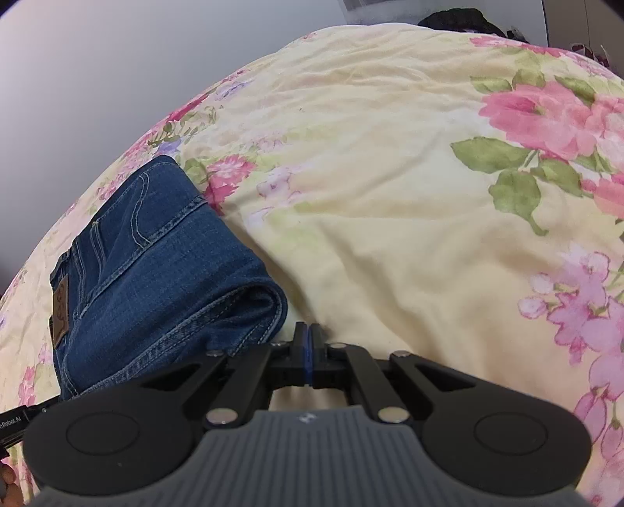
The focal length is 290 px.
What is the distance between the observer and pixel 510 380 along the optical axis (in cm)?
8.5

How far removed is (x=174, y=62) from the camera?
4.111ft

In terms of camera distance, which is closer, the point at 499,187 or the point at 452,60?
the point at 499,187

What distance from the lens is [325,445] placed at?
0.047 metres

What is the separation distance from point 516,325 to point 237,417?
108mm

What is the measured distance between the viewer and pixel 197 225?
0.199 meters

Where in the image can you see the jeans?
(155, 265)

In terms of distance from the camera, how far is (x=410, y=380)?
7.2 cm

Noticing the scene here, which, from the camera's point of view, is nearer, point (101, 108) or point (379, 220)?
point (379, 220)

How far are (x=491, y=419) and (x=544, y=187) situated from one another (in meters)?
0.145

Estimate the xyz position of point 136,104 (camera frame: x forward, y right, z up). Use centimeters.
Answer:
(129.6, -100.7, 91.9)

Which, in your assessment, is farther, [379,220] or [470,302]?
[379,220]

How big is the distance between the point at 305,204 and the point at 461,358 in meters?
0.146

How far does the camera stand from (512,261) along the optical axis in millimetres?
112

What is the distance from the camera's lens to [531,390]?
0.078 metres

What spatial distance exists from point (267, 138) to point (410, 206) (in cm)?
20.5

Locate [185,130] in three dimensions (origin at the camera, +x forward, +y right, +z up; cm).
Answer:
(46.5, -22.9, 24.3)

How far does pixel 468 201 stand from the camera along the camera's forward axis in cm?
14.8
